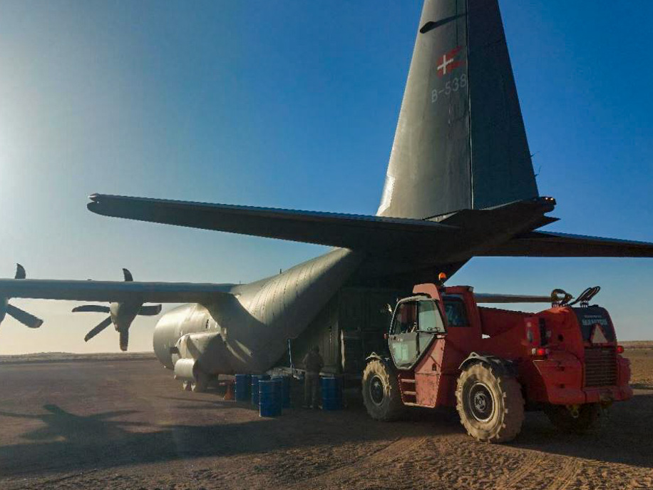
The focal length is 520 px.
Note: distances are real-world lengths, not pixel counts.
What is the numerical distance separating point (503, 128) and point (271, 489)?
790cm

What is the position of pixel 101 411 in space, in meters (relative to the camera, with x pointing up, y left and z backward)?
(-4.37, 5.92, -13.59)

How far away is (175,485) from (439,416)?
275 inches

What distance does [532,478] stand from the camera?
6454 millimetres

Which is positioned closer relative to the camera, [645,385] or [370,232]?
[370,232]

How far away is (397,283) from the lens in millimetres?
14715

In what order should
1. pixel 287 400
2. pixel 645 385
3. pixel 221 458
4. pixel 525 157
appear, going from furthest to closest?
pixel 645 385 > pixel 287 400 > pixel 525 157 > pixel 221 458

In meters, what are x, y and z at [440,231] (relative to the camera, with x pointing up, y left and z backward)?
(0.29, -2.41, -11.08)

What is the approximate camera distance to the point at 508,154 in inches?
403

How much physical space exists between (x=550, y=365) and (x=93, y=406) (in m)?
12.2

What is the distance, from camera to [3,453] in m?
8.47

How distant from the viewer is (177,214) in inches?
358

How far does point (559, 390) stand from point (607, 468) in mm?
1603

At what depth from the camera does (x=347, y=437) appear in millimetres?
9258

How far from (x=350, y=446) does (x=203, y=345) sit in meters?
11.5

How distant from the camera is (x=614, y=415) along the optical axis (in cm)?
1192

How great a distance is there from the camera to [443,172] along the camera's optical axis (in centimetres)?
1114

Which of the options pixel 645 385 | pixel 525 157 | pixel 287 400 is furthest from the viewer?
pixel 645 385

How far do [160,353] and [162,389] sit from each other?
487 cm

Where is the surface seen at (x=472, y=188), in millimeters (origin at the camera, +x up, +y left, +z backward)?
(1126, -2930, -10478)

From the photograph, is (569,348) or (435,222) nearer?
(569,348)

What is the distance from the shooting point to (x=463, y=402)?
347 inches

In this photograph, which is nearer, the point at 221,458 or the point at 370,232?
the point at 221,458
